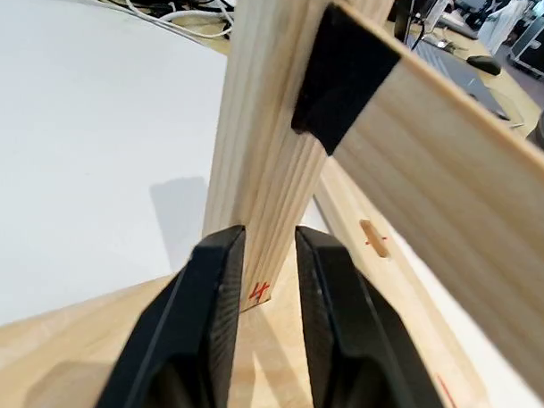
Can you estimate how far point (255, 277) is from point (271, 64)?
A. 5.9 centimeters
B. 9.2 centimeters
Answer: B
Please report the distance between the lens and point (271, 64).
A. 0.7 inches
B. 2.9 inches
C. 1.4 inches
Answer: B
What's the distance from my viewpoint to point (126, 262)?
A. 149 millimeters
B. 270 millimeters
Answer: A
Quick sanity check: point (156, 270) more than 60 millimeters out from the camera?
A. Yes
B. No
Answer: A
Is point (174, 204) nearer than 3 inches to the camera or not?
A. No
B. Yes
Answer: A
